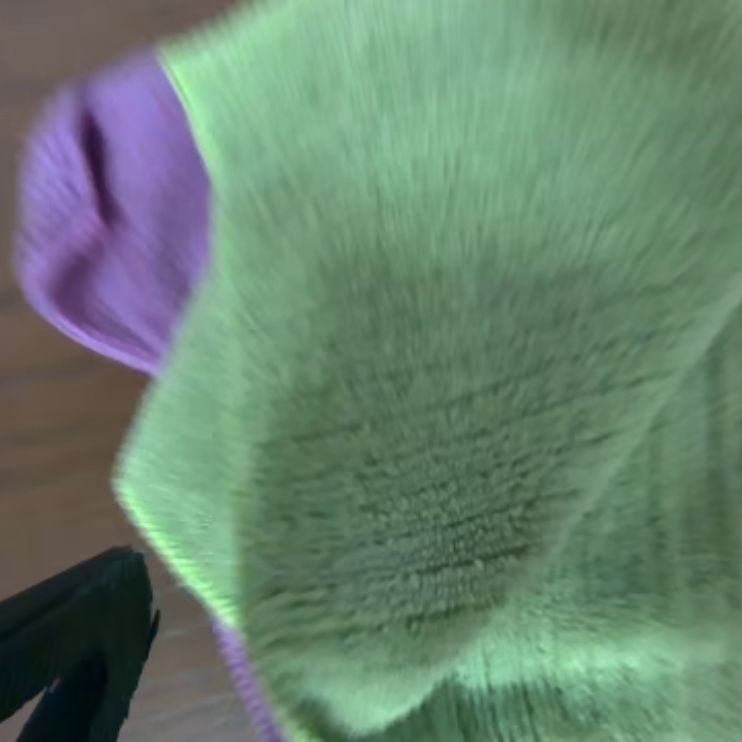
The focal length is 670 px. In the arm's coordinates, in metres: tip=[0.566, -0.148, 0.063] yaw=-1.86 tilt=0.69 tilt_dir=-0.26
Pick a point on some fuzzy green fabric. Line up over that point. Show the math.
Fuzzy green fabric: pixel (487, 466)
Going straight down, the gripper lands at: (476, 592)
Error right in the image ≈ 0.002 m
Error up in the image ≈ 0.026 m
Image right, in the arm's axes = (cos(yaw), sin(yaw)) = (cos(-1.86), sin(-1.86)) = (-0.285, -0.958)
Image up, in the arm's axes = (-sin(yaw), cos(yaw)) = (0.958, -0.285)
Move = error right × image right + error up × image up = 0.002 × (-0.285, -0.958) + 0.026 × (0.958, -0.285) = (0.024, -0.009) m
Goal = tip + move = (0.566, -0.148) + (0.024, -0.009) = (0.590, -0.157) m
Distance to move = √(0.024² + (-0.009)²) = 0.026 m
Lined up before the move (within 0.02 m)? 0.026 ≥ 0.02, so no
